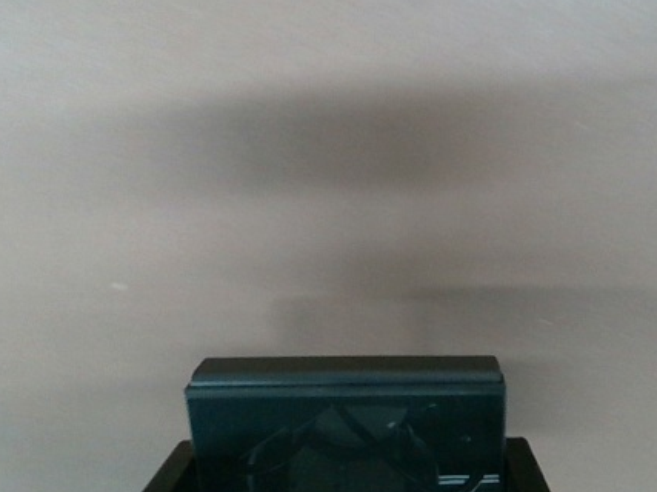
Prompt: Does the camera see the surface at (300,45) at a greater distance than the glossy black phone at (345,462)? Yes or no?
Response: yes

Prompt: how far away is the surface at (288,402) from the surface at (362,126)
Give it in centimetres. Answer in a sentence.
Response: The 3D distance between the surface at (362,126) and the surface at (288,402) comes to 8.4 cm.

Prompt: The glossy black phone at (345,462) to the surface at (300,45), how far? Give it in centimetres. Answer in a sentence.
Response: The distance separating the glossy black phone at (345,462) and the surface at (300,45) is roughly 11.3 cm.

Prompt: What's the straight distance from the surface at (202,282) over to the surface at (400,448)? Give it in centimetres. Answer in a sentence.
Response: From the surface at (202,282) to the surface at (400,448) it is 10.2 cm.

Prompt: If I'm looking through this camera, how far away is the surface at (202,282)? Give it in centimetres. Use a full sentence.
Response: The distance from the camera to the surface at (202,282) comes out to 20.5 cm.

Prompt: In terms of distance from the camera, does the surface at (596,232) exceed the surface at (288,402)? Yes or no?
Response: yes

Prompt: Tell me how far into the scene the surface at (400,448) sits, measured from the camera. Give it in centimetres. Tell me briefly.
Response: The scene depth at the surface at (400,448) is 12.6 cm.

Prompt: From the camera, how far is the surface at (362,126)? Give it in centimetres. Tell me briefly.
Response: The depth of the surface at (362,126) is 17.4 cm.

